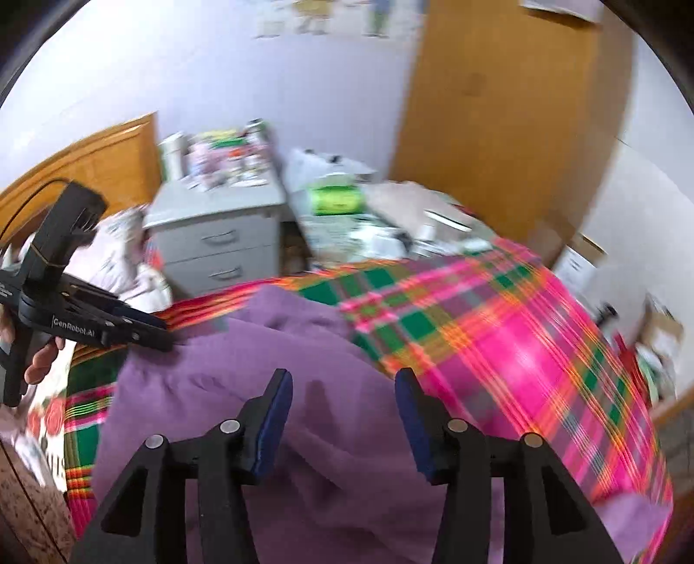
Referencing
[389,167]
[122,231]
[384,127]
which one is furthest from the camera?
[389,167]

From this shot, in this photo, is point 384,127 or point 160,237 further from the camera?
point 384,127

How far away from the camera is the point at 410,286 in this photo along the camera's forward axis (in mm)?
314

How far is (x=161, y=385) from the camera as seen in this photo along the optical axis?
17.2cm

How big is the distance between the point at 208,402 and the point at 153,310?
0.61 meters

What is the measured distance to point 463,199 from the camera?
86.1 cm

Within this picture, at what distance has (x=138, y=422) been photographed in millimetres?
148

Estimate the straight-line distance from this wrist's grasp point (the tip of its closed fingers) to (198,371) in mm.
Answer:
128

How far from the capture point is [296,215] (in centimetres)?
64.6

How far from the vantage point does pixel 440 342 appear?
26.2 cm

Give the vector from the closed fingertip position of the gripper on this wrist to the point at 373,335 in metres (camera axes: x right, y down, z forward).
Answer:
(0.027, -0.006, 0.129)

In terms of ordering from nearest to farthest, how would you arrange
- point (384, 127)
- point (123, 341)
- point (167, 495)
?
point (167, 495)
point (123, 341)
point (384, 127)

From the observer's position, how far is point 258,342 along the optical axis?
7.00 inches

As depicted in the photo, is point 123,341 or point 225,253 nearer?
point 123,341

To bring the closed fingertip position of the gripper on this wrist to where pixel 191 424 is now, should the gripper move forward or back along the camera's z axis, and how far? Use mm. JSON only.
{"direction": "forward", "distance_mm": 29}

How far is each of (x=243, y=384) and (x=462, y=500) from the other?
0.536 feet

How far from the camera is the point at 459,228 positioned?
447mm

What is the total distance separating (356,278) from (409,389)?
0.724 feet

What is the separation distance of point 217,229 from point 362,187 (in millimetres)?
420

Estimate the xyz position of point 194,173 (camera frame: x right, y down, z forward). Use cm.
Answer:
(-50.4, -43.9, 70.9)

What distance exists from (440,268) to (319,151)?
3.265 feet

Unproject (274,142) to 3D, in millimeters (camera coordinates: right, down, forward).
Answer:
(-298, -686, 952)

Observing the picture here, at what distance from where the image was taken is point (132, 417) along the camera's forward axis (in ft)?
0.49

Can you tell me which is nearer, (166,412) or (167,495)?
(167,495)

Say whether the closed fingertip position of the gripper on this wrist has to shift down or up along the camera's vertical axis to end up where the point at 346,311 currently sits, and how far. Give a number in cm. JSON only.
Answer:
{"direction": "up", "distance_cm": 2.9}

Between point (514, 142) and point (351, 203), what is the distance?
0.56 m

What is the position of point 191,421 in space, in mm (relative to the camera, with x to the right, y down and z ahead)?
(-113, 86, 160)
